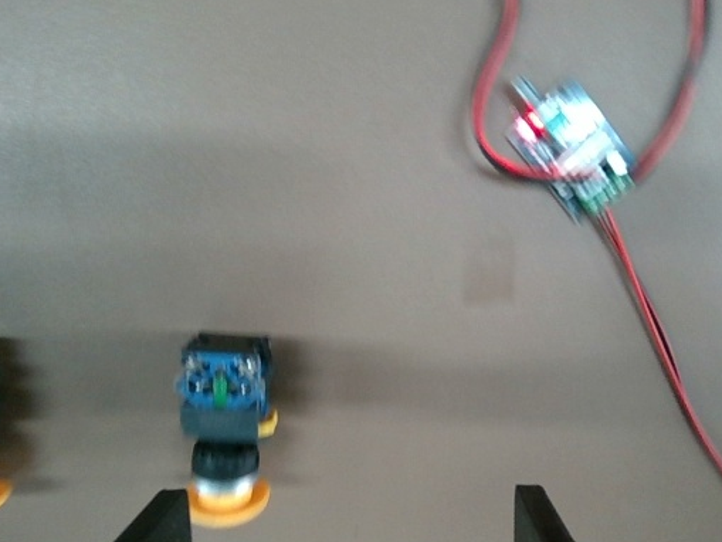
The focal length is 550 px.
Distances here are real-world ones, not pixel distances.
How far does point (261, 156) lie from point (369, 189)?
47 mm

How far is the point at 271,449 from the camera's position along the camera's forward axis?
0.266 m

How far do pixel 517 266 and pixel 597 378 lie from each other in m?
0.071

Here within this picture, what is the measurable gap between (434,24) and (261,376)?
0.161 metres

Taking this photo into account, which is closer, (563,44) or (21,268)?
(563,44)

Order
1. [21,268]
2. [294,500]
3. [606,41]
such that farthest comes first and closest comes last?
[294,500]
[21,268]
[606,41]

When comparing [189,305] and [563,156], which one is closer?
[563,156]

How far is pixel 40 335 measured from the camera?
0.829 ft

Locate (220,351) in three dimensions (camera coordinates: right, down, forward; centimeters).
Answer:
(-5.8, 3.4, 23.1)

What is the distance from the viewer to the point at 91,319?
25.1 centimetres

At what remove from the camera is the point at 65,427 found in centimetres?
26.3

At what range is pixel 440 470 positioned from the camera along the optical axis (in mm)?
268

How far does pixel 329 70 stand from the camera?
228 millimetres

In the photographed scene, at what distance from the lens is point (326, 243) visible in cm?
24.3

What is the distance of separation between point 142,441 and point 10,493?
2.77 inches

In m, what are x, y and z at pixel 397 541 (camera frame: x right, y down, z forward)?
(0.019, 0.140, 0.277)

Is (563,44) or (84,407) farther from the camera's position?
(84,407)

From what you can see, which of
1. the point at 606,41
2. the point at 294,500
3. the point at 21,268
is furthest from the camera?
the point at 294,500

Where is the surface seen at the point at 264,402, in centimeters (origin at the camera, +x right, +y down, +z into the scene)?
(-4.1, 5.6, 23.6)

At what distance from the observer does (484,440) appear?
0.265 meters

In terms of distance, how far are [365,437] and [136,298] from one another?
0.405 ft

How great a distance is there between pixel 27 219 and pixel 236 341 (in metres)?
0.102

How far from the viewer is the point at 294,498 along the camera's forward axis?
27.2 cm
